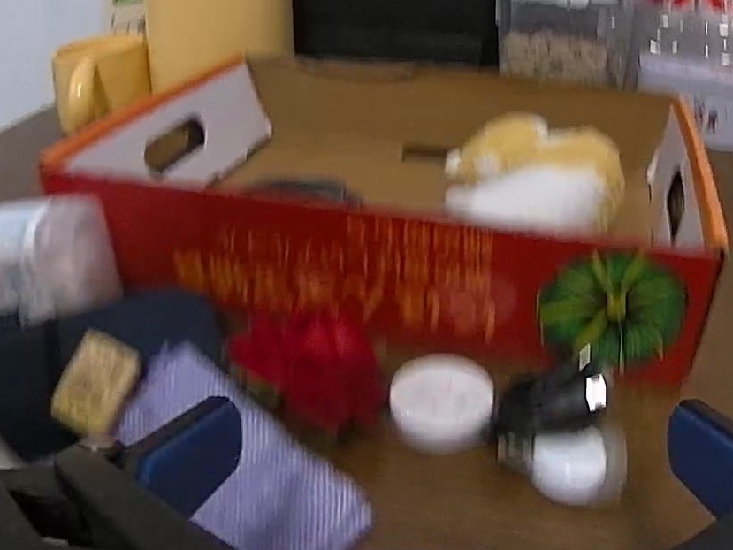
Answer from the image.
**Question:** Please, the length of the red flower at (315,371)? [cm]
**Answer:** I'd put the red flower at (315,371) at 5.9 cm.

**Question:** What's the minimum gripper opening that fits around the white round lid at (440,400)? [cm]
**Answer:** roughly 4.0 cm

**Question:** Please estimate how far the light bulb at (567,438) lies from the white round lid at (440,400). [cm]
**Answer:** About 5.2 cm apart.

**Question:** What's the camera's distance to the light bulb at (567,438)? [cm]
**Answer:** That's 22.8 cm.

